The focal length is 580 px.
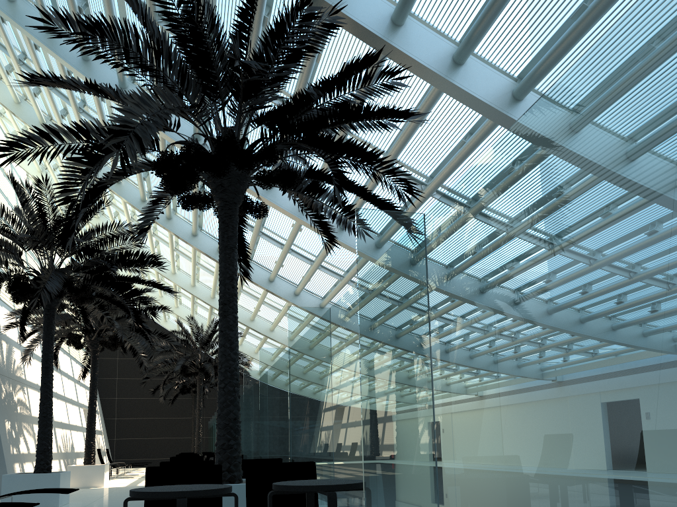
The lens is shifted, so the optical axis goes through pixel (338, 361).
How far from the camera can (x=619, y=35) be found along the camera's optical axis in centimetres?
223

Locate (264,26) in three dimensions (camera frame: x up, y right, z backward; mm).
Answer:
(5236, -1162, -9008)

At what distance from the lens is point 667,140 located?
6.56 ft

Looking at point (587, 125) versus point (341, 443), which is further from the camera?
point (341, 443)

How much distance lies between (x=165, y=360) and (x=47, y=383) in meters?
11.7

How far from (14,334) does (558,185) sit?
63.6 ft

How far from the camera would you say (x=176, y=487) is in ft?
13.2

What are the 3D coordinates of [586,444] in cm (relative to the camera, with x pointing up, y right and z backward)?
(-35, 103, -238)

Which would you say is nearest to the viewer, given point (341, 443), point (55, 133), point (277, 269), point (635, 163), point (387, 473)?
point (635, 163)

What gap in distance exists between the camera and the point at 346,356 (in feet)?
19.9

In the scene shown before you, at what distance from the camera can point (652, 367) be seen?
6.72ft

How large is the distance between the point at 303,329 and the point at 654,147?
193 inches

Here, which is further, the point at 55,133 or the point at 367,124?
the point at 367,124

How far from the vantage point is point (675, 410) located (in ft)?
6.40

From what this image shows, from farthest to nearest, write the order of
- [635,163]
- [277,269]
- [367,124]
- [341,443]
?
[277,269], [367,124], [341,443], [635,163]

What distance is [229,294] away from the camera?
706cm

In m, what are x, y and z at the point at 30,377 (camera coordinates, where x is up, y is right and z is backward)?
(-0.58, -10.24, -19.18)

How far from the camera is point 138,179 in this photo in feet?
56.0

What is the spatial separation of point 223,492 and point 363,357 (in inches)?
51.2

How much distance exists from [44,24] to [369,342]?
42.2ft

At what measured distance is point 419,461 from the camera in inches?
150

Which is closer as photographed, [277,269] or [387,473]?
[387,473]

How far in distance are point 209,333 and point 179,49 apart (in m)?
18.9
